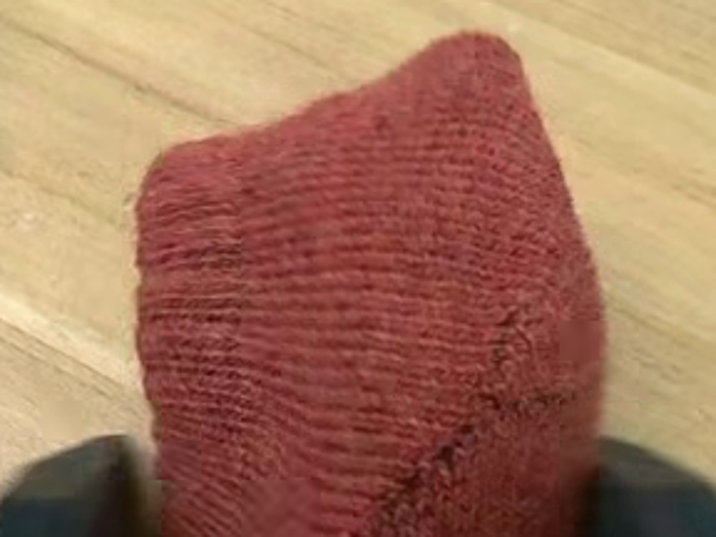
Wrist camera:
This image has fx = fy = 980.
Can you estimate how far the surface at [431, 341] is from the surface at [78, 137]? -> 5.9 centimeters
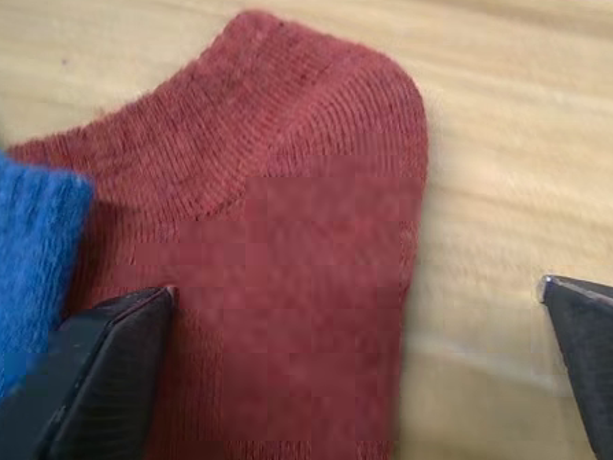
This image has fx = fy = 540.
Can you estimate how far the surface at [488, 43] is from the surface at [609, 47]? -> 2.9 centimeters
